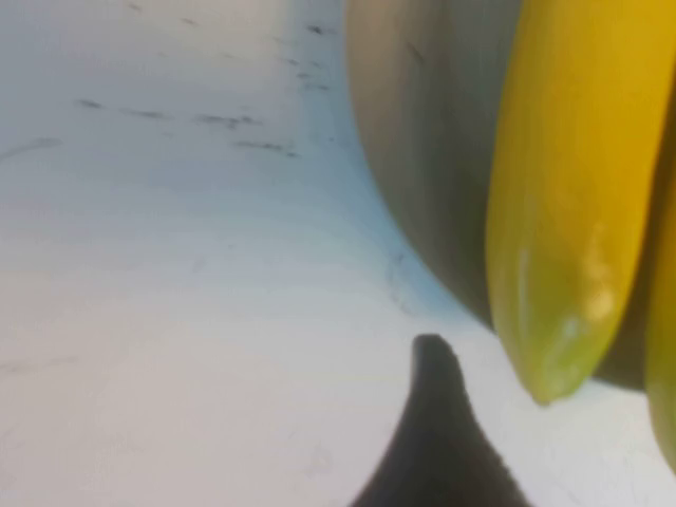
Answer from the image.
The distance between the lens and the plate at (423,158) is 18.9 centimetres.
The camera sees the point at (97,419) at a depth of 21.8 centimetres.
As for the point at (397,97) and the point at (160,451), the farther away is the point at (160,451).
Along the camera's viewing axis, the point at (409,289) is 20.3 centimetres out.
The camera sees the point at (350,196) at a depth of 19.8 centimetres.
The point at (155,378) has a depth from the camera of 21.4 centimetres.
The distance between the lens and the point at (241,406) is 21.3 centimetres.
